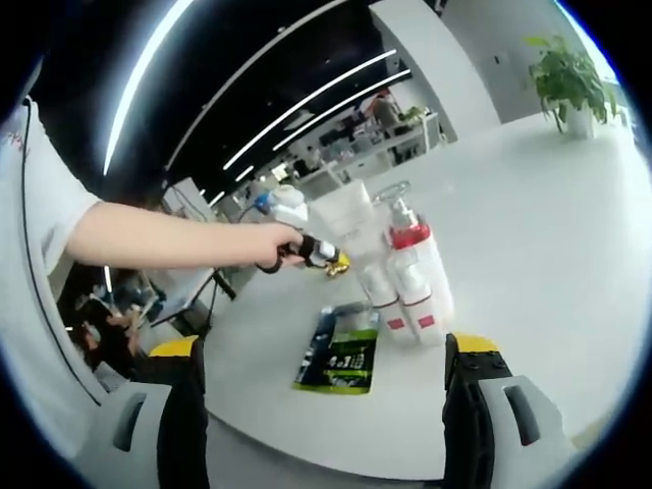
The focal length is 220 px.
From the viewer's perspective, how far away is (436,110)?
217.6 centimetres

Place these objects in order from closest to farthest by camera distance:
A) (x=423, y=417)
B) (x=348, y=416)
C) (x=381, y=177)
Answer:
(x=423, y=417) → (x=348, y=416) → (x=381, y=177)

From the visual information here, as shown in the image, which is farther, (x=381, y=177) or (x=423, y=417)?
(x=381, y=177)

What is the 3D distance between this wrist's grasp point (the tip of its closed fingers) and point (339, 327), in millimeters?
196

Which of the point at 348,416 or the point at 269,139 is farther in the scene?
the point at 269,139

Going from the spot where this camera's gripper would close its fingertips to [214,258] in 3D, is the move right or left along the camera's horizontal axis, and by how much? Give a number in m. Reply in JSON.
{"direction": "left", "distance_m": 0.151}

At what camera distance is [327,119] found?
4.076 metres

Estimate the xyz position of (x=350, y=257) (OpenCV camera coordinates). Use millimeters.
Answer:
(29, 13, 224)

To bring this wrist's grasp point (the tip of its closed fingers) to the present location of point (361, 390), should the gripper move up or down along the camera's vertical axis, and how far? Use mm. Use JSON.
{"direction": "down", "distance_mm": 107}

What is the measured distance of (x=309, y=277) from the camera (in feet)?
1.726

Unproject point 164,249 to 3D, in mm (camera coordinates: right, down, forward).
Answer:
(-194, 5, 213)

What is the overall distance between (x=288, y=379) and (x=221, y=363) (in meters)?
0.227

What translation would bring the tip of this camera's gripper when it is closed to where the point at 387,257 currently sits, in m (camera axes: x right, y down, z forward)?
(0.046, -0.044, 0.060)

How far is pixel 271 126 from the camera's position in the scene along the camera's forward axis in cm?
411.5

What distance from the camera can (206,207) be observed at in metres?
4.118

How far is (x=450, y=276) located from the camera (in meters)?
0.266

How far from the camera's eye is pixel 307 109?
158.90 inches

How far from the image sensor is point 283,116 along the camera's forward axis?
3.967 m

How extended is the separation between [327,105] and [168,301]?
4672 millimetres

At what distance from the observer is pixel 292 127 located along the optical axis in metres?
4.284

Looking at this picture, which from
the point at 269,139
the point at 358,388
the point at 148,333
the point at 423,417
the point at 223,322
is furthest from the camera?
the point at 269,139

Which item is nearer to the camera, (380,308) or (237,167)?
(380,308)

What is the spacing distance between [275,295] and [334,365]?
12.90 inches

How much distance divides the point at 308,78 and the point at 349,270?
4.126m

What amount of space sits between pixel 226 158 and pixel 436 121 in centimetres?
449.5

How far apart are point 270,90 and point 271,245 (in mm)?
3886

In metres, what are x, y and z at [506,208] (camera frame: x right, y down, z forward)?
(0.337, -0.067, 0.286)
